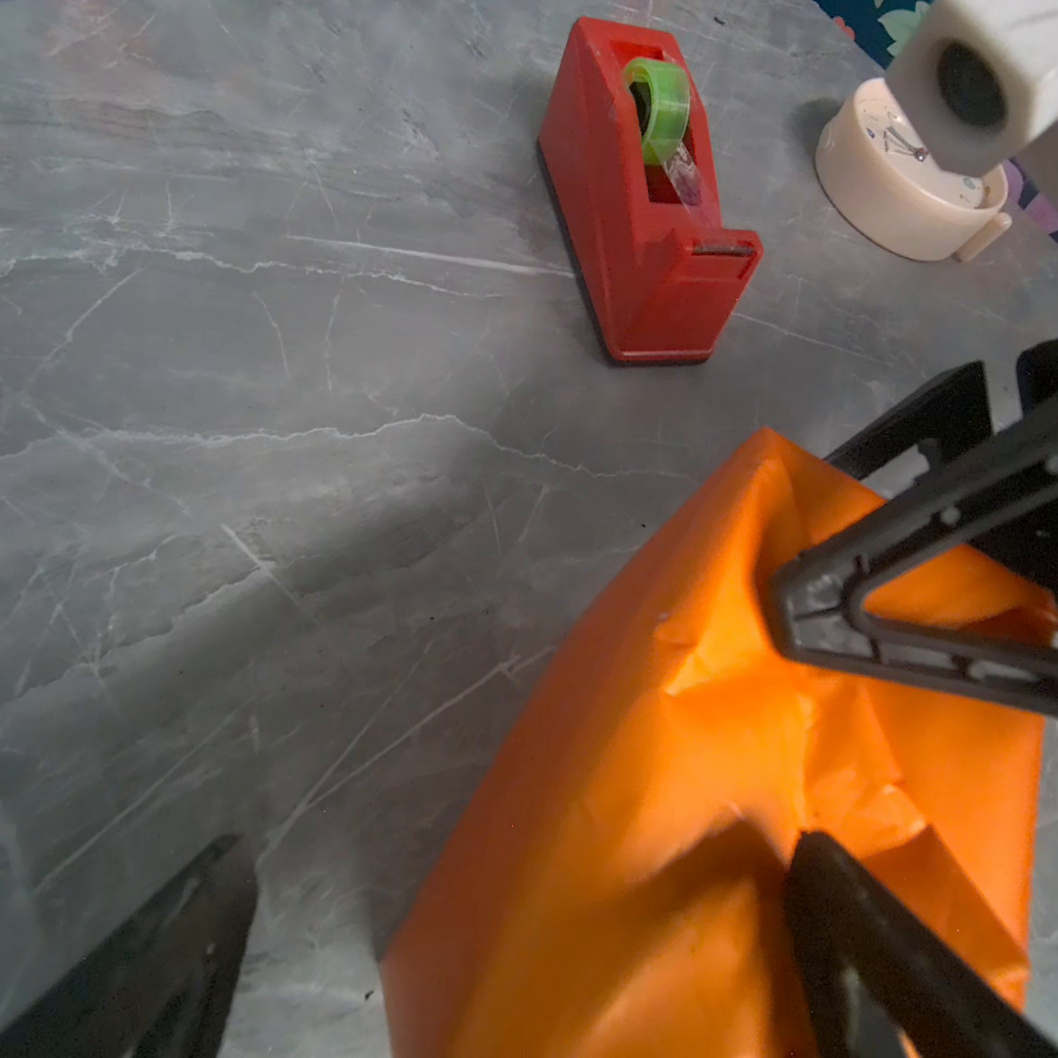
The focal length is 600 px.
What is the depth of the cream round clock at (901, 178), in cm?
40.5
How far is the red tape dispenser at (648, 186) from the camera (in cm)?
29.4
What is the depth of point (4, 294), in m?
0.23
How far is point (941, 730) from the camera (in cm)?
11.2
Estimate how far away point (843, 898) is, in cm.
8.5
